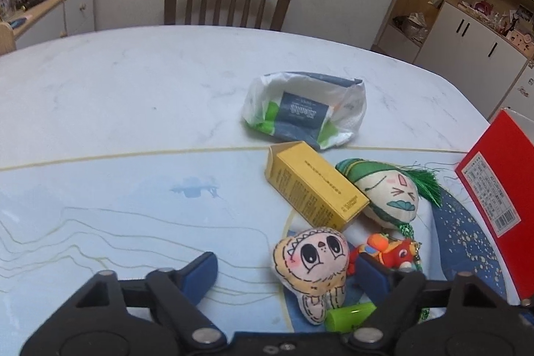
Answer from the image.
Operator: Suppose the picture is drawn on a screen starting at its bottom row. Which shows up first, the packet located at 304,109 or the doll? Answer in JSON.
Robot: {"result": "the doll"}
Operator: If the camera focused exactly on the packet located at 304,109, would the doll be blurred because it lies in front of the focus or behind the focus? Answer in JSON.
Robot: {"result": "in front of the focus"}
